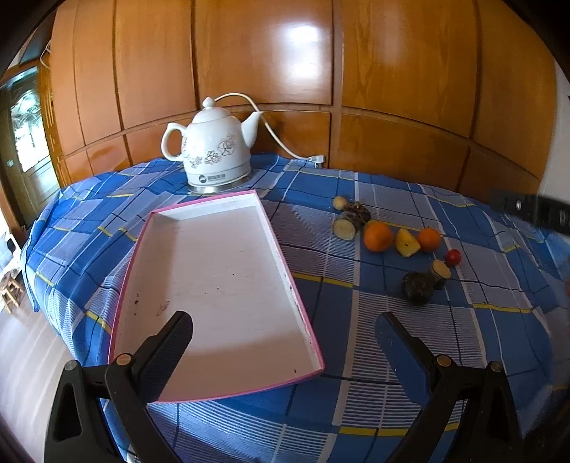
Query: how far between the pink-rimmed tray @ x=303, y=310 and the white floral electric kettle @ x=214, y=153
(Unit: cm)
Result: 34.0
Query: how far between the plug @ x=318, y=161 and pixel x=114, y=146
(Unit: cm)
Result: 82.4
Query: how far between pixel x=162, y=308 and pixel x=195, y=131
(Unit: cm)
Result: 33.4
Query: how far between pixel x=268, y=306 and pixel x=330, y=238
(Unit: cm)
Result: 14.4
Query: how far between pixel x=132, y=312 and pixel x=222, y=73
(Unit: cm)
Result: 58.5
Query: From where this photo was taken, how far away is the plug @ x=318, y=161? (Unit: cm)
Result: 51.3
